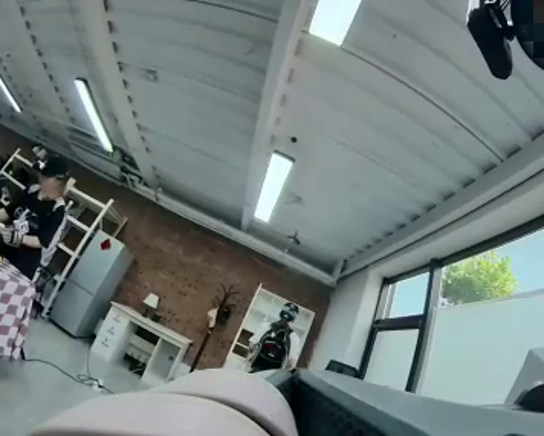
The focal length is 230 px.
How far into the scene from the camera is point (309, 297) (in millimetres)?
4444

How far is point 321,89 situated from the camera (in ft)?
6.59

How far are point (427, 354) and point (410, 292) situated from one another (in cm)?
106.8

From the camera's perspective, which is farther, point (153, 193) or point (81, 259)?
point (153, 193)

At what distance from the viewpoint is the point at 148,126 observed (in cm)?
344.7

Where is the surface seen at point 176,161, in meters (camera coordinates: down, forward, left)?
(-1.006, 3.955, 1.650)

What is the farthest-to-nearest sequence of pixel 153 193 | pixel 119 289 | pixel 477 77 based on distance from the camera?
pixel 153 193 > pixel 119 289 > pixel 477 77

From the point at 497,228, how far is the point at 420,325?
1.36 meters

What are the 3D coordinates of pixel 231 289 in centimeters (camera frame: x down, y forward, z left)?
(134.0, 421.9, 78.1)

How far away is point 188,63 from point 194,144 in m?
1.27

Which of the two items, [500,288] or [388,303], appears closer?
[500,288]

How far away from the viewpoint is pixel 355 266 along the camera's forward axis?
12.834 ft

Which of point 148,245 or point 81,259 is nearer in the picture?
point 81,259

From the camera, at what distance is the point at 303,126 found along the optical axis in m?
2.41

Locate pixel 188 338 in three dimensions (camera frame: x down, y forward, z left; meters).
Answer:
(2.101, 3.686, 1.529)

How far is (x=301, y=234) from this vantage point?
168.04 inches

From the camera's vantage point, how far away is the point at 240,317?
402.0 centimetres

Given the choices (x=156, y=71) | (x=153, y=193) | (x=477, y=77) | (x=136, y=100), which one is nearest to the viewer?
(x=477, y=77)

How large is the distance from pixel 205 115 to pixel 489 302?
12.295ft

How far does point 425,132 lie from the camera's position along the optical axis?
72.06 inches

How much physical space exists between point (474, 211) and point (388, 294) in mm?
1927

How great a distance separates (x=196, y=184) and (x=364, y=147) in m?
3.08

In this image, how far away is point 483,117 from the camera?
1.44 m
